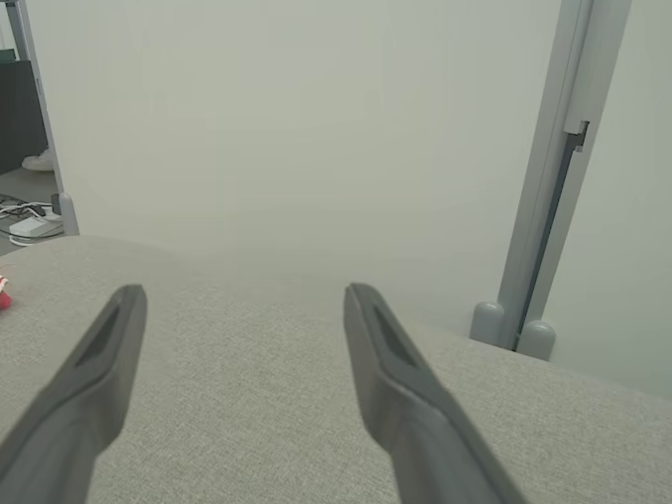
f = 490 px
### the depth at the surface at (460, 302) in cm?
roughly 77.7 cm

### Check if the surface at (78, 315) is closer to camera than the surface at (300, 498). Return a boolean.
false

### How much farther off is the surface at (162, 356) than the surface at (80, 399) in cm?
roughly 30.3 cm

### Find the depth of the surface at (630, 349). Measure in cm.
roughly 68.3 cm

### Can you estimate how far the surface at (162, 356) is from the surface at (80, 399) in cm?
roughly 32.5 cm

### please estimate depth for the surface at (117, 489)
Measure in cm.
roughly 26.2 cm

